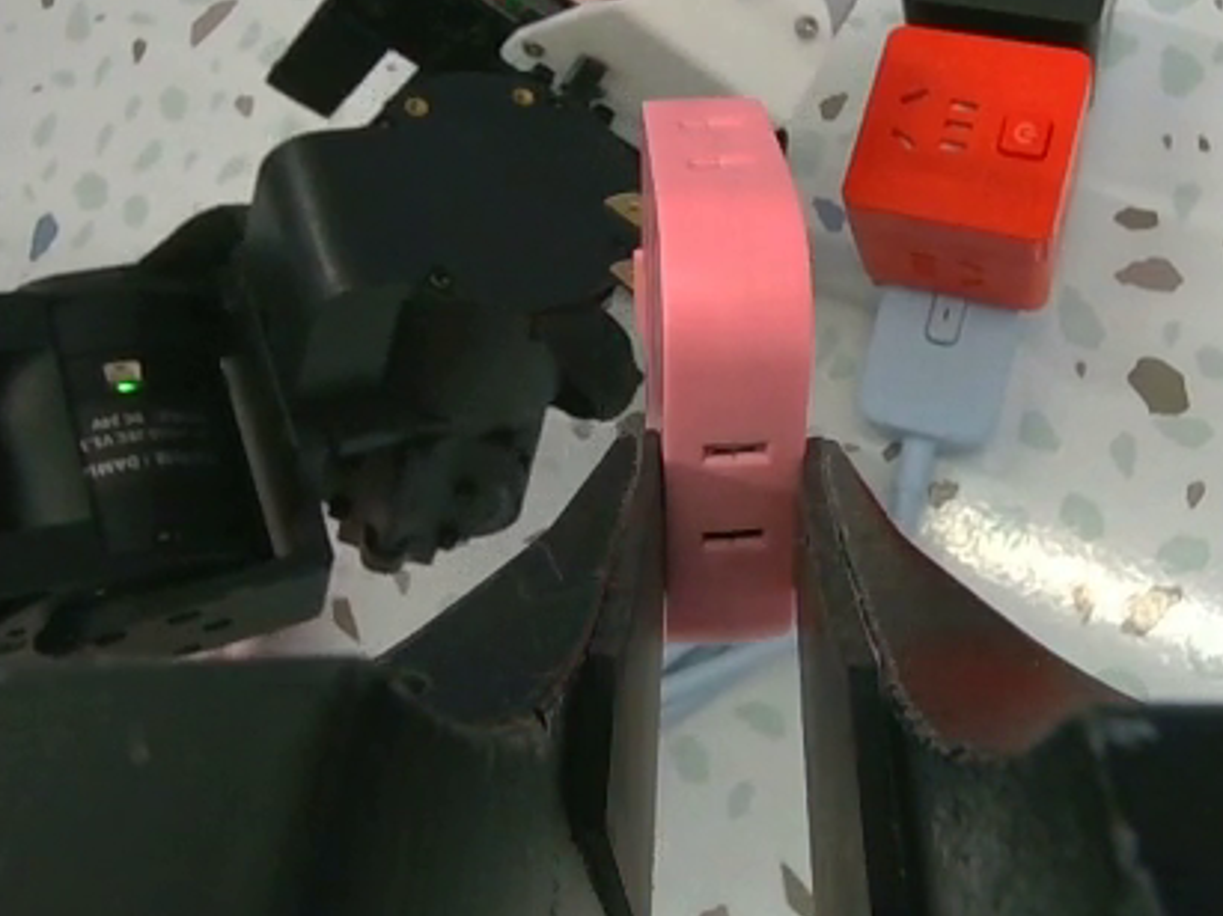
To help a person at the camera spot the red-orange block at (962, 168), should I tell them it's left or right of the pink socket block at (724, 266)? Format: JSON
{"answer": "right"}
Sweeping across the image from its left edge, which of the red-orange block at (962, 168) or the pink socket block at (724, 266) would the gripper draw level with first? Format: JSON
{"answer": "the pink socket block"}
Is it false that the pink socket block at (724, 266) is closer to the camera than the red-orange block at (962, 168)? Format: JSON
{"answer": "no"}
A gripper starting at the camera moves straight at a fixed speed. Which of the red-orange block at (962, 168) or the pink socket block at (724, 266) takes more time to reach? Format: JSON
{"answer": "the red-orange block"}
